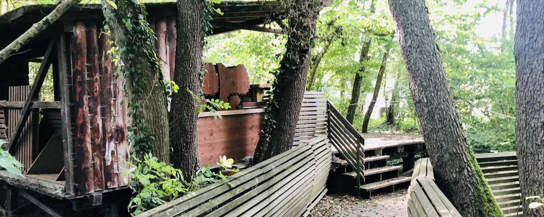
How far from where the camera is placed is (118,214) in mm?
5562

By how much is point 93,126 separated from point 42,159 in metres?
1.80

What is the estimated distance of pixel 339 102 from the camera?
752 inches

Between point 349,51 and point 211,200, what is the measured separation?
11.6 meters

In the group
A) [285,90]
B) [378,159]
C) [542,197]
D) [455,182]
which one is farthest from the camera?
[378,159]

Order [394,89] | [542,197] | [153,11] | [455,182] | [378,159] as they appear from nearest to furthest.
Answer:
[542,197], [455,182], [153,11], [378,159], [394,89]

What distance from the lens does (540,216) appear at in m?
3.70

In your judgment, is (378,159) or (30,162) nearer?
(30,162)

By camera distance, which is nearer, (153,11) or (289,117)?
(153,11)

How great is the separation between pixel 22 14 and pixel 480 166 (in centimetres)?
750

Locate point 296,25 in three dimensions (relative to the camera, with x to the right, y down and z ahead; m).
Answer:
(0.47, -1.58, 6.52)

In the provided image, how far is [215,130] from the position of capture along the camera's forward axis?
6.77 m

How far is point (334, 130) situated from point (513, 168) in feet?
13.3

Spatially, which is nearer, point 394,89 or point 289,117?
point 289,117

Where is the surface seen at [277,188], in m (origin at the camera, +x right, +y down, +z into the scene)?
(0.09, 1.20, 5.15)

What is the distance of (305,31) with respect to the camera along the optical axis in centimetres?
648

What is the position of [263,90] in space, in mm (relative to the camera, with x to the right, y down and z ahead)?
(-219, -459, 8570)

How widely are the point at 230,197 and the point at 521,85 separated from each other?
11.7ft

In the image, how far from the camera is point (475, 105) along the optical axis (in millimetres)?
11406

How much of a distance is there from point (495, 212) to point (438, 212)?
206 centimetres

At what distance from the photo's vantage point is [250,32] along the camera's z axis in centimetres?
1290

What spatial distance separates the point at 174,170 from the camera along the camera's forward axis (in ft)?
11.4

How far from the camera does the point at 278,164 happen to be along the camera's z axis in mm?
5305
